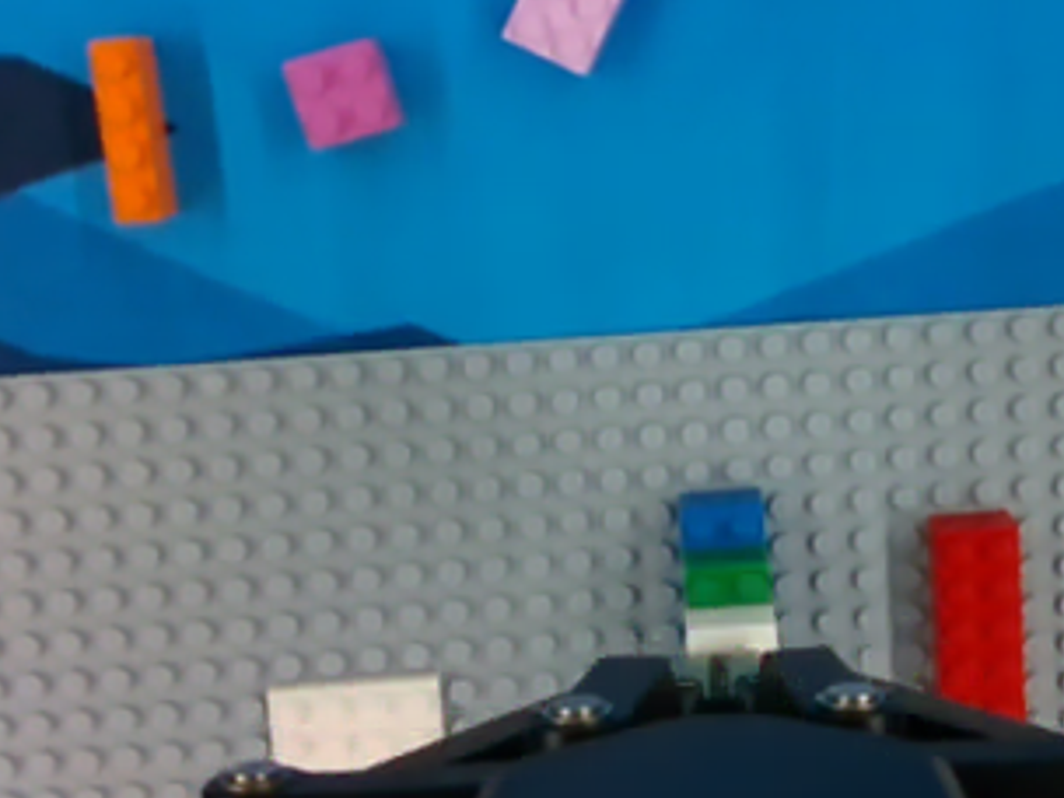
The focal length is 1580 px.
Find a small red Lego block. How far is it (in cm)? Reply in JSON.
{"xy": [971, 537], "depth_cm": 29.9}
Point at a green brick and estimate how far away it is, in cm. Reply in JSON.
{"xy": [729, 582], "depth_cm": 29.3}
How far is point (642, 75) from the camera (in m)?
0.29
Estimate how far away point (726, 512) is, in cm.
29.6
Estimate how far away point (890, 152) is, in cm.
29.7
